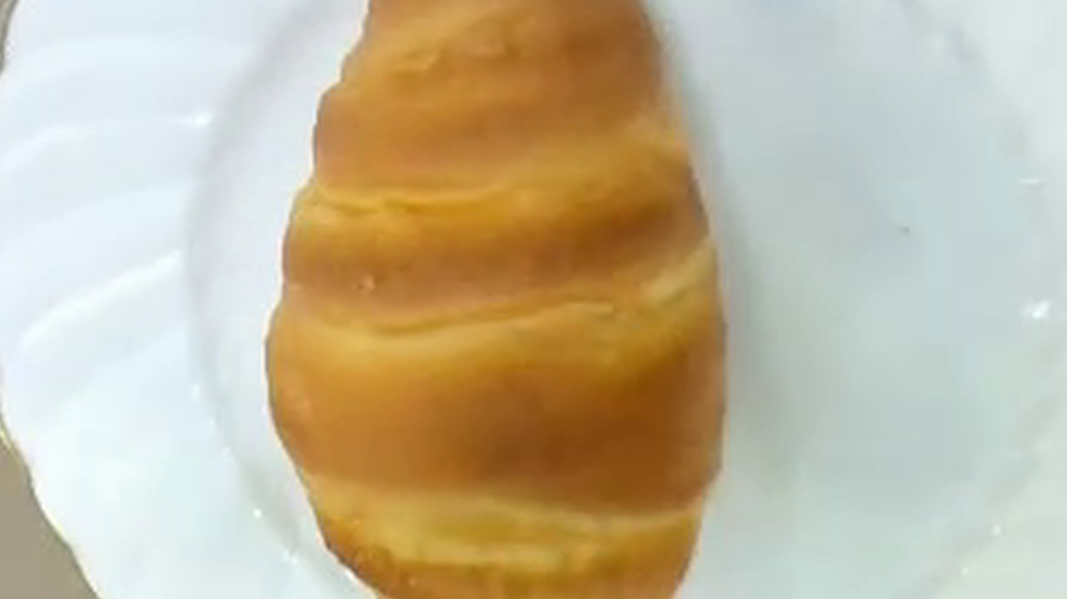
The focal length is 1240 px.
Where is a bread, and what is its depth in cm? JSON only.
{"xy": [500, 294], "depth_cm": 15.9}
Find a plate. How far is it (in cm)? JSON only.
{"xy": [931, 208], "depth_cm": 18.0}
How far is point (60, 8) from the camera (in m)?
0.183
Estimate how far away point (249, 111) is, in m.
0.190
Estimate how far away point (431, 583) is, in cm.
17.9
